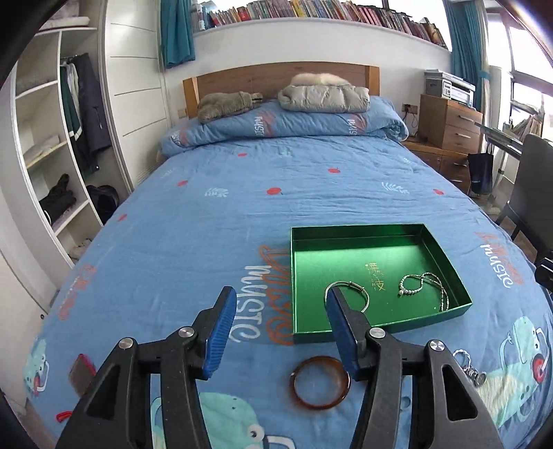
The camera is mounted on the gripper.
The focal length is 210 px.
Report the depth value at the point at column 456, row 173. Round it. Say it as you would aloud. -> one hundred thirty-one centimetres
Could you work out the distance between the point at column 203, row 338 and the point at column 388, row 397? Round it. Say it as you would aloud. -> seven centimetres
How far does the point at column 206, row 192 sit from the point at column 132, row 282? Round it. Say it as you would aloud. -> thirty-seven centimetres
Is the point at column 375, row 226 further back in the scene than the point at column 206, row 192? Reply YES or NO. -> NO
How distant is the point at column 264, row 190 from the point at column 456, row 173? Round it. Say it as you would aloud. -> one hundred seventy-five centimetres
